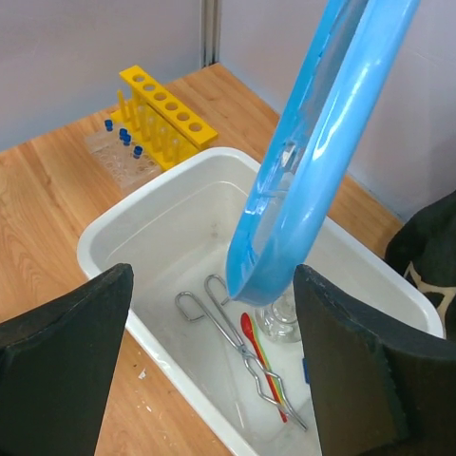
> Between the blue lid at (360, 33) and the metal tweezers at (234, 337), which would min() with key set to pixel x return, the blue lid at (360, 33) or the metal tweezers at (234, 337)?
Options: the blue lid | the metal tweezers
the metal tweezers
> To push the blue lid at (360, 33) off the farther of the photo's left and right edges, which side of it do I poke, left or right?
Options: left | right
right
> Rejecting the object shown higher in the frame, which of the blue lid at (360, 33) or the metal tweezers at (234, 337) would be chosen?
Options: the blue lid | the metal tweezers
the metal tweezers
